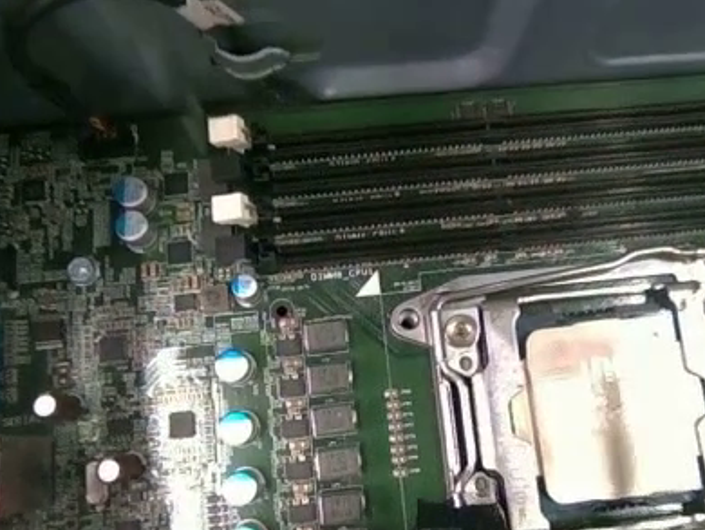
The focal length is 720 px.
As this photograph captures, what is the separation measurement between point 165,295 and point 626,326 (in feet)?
0.395

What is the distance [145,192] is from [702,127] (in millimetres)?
155

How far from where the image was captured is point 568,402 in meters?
0.176

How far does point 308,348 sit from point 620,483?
0.084 m

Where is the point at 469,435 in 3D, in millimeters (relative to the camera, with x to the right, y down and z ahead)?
(29, 43, 178)

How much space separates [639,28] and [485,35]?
0.041 meters

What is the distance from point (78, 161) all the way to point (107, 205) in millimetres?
15

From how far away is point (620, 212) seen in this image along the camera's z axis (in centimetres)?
19.2

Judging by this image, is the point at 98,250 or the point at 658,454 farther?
the point at 98,250

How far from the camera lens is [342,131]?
0.198 m

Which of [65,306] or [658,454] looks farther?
[65,306]

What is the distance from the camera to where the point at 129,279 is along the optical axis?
0.193 metres

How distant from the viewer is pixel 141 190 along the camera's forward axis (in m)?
0.190

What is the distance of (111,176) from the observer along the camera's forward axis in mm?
200

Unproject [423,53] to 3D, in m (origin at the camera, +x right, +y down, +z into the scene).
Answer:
(0.019, -0.057, 0.191)

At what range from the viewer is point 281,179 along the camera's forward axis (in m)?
0.194

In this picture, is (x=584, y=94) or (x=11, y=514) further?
(x=584, y=94)

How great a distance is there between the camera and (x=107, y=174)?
0.200m

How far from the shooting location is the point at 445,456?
0.179 metres

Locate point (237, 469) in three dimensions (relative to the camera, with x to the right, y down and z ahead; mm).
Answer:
(-28, 51, 181)
